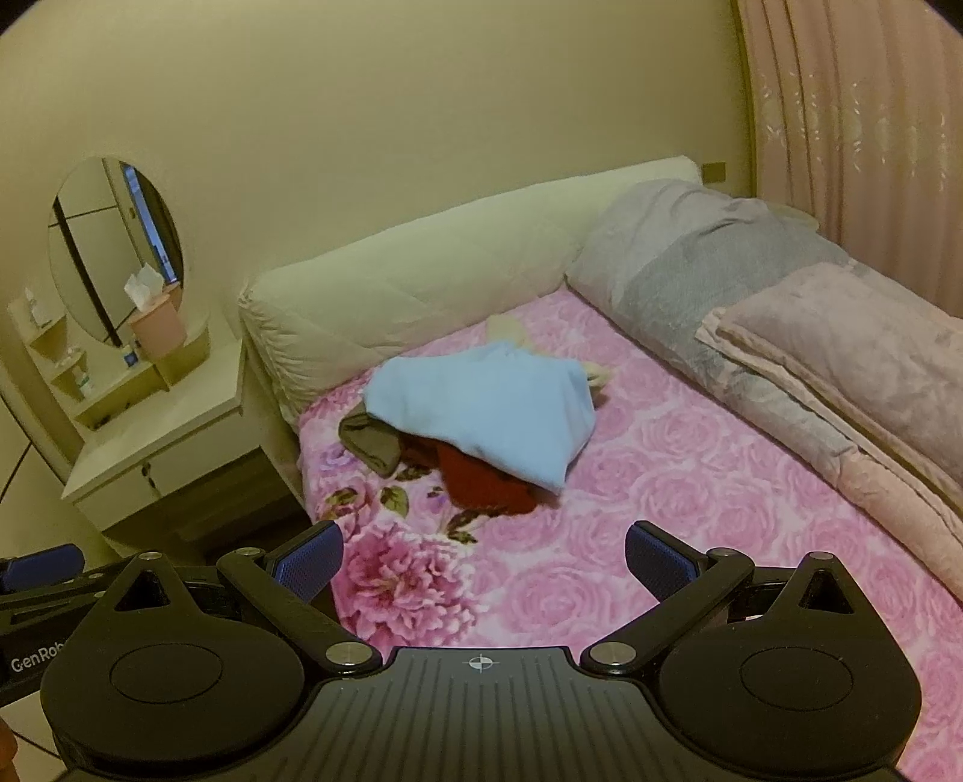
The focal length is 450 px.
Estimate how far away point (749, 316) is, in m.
0.721
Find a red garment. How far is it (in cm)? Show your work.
Position in the image: (476, 484)
Edges: (453, 503), (475, 457)
Size in pixels = sqrt((475 - 453)**2 + (503 - 457)**2) = 51 px
Actual size ~ 8.3 cm
Distance from the camera = focal length * actual size / size in pixels = 450 * 8.3 / 51 = 73.2 cm
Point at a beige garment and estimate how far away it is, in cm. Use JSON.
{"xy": [499, 326], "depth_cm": 110.3}
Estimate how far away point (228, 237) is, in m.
0.953
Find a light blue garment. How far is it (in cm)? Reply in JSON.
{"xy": [513, 408], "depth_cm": 71.4}
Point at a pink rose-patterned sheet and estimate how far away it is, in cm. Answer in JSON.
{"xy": [650, 468], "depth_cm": 69.3}
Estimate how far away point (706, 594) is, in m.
0.071
